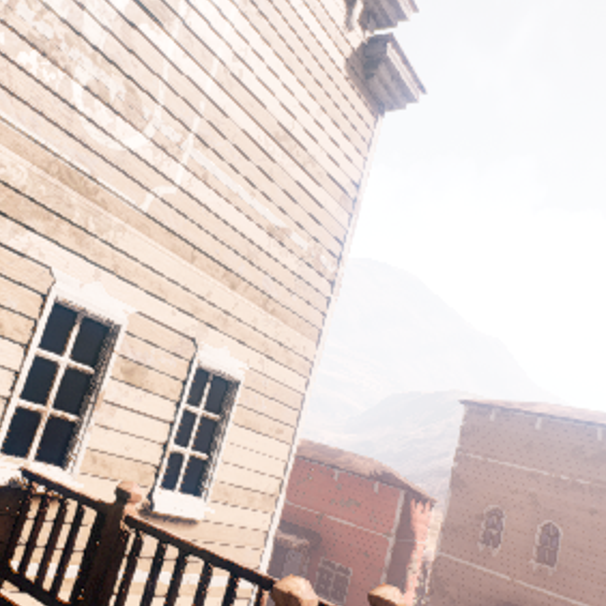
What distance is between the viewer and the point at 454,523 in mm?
29206

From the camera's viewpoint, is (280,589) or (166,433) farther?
(166,433)

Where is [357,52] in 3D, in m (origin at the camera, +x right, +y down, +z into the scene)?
(0.67, -3.35, 9.20)

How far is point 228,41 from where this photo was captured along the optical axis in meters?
6.90

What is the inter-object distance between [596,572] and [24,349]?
25.3 metres

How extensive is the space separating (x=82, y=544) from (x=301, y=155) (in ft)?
16.3

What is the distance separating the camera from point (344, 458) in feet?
107

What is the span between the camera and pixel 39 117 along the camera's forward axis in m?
5.05

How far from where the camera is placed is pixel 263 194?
774 cm

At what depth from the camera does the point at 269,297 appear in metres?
8.07

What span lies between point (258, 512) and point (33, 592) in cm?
389

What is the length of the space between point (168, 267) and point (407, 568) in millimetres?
30552

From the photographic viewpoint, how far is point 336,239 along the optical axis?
30.4 feet

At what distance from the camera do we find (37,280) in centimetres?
520

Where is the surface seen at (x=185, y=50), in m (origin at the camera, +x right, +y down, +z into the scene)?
(-1.14, -2.44, 6.38)

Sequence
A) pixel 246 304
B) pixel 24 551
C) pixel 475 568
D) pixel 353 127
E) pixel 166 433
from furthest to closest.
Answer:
1. pixel 475 568
2. pixel 353 127
3. pixel 246 304
4. pixel 166 433
5. pixel 24 551

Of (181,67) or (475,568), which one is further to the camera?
(475,568)

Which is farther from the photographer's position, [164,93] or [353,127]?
[353,127]

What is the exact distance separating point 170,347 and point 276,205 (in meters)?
2.27

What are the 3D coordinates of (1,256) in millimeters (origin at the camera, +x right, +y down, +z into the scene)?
(-2295, -353, 4892)

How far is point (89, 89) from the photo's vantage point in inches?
213

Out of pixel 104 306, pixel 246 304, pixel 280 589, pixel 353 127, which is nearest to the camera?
pixel 280 589

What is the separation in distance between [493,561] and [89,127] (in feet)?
86.7
